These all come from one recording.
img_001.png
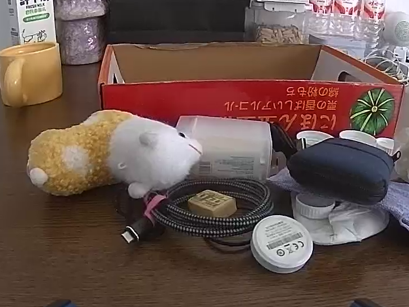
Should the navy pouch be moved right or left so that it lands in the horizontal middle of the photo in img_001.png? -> Left.
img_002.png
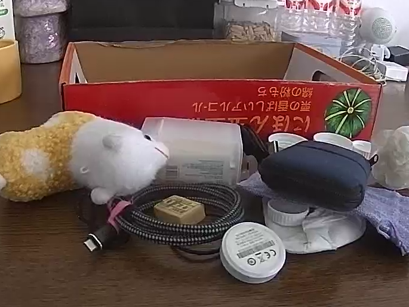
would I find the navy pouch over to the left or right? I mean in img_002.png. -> Right.
